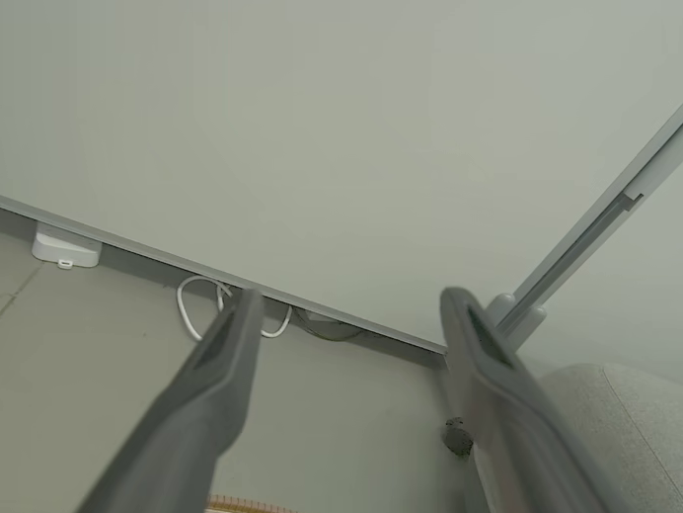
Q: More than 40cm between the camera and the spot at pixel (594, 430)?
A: yes
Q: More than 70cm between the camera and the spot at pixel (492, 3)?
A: no
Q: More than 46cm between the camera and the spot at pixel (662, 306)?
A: yes
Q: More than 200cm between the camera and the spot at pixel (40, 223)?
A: no
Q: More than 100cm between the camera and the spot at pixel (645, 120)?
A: no
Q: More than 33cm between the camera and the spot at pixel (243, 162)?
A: yes
